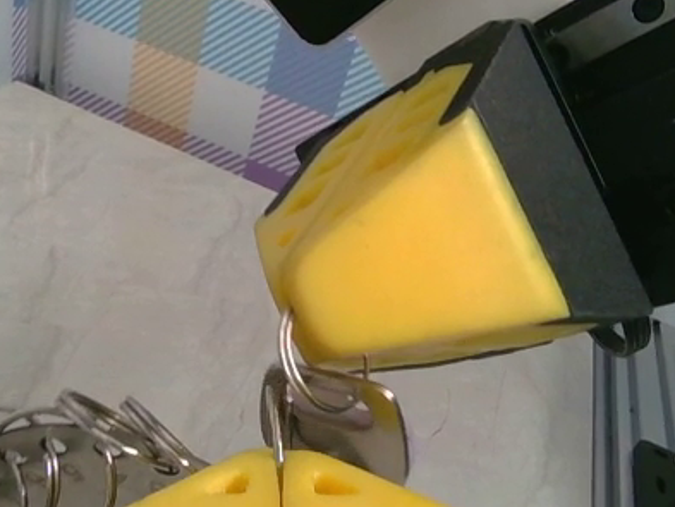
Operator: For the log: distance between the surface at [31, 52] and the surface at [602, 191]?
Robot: 829 millimeters
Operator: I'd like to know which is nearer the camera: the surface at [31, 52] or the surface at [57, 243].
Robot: the surface at [57, 243]
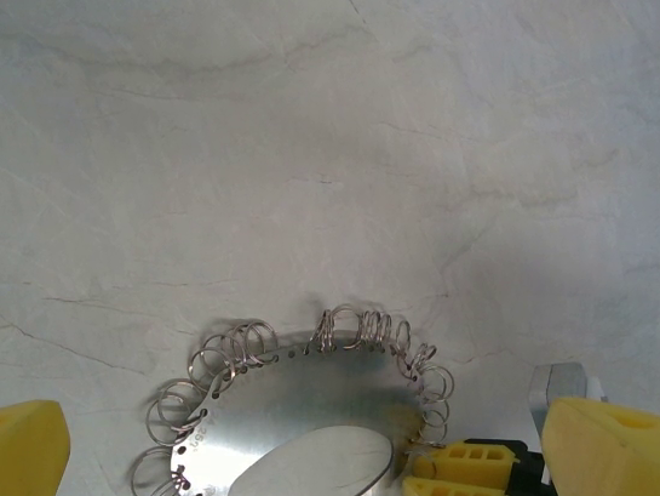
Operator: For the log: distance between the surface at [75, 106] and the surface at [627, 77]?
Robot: 552 millimeters
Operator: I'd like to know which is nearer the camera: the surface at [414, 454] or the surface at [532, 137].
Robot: the surface at [414, 454]
